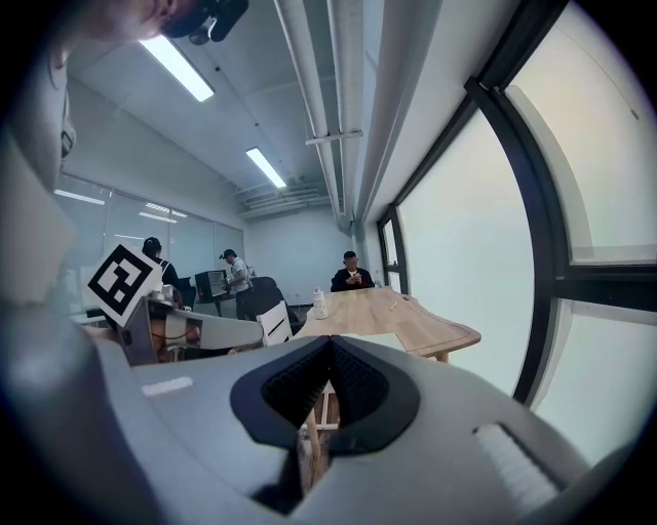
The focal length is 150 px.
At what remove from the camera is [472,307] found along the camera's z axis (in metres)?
0.75

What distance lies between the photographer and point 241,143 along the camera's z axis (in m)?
2.04

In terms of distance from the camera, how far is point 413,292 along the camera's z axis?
1.73 metres

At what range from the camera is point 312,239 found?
3.83 m

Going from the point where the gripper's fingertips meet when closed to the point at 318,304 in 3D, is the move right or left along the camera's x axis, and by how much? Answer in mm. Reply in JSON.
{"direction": "left", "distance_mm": 69}

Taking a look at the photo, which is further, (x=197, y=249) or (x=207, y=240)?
(x=207, y=240)

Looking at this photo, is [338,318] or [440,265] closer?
[338,318]

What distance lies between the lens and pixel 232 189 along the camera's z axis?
3.36 meters

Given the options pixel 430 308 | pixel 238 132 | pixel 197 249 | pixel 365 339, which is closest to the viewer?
pixel 365 339

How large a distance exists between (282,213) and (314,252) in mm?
1380

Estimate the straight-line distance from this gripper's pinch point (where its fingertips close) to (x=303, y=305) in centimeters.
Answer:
395.8

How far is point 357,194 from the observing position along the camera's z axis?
2.15 metres

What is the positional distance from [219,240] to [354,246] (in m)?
3.04

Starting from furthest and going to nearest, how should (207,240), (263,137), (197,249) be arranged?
(207,240) > (197,249) > (263,137)

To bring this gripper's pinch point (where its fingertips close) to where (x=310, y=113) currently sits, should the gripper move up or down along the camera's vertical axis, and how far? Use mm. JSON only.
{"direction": "up", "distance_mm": 942}

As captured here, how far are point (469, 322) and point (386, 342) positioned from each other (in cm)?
77.0

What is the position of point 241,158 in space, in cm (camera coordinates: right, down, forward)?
(-170.3, -186.9, 239.8)

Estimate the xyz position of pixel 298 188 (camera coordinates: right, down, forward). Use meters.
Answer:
(-0.794, -1.634, 3.450)

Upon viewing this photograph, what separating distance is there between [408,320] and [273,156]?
3237mm

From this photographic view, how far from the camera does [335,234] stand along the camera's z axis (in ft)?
12.39

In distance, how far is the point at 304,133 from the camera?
2100 mm

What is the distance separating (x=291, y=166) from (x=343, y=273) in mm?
2472

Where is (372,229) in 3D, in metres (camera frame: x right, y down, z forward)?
(0.731, -0.503, 2.725)

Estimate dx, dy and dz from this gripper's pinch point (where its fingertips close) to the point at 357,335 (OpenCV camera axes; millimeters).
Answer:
(114, 273, 487)

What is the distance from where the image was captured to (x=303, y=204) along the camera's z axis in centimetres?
360.7

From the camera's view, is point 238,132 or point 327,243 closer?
point 238,132

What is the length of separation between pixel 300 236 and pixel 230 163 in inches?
89.45
